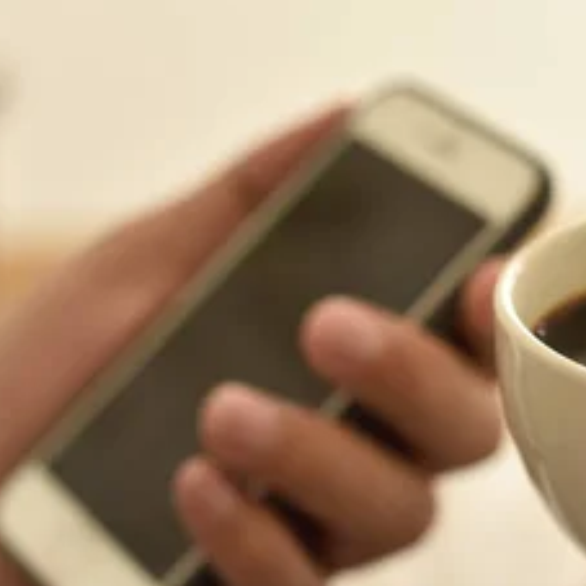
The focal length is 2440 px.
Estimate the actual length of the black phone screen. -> Maybe 0.104 meters.
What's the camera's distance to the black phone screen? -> That's 0.545 meters.
